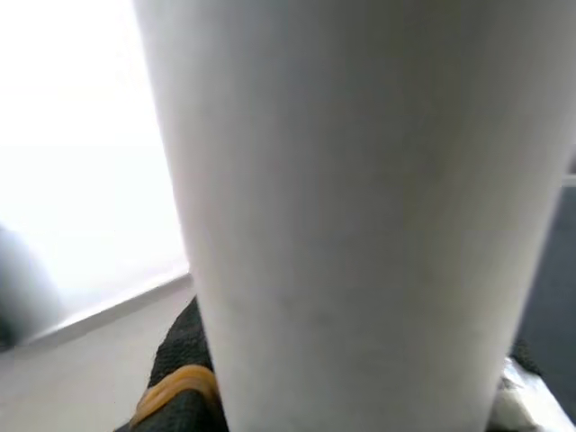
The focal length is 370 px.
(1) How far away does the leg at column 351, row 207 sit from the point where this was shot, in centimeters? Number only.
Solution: 4.1
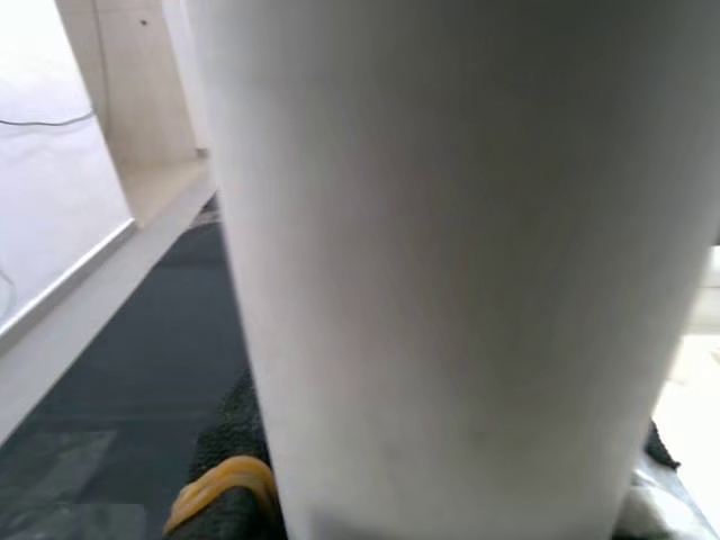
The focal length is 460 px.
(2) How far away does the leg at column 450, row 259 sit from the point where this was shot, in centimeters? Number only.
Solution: 3.9
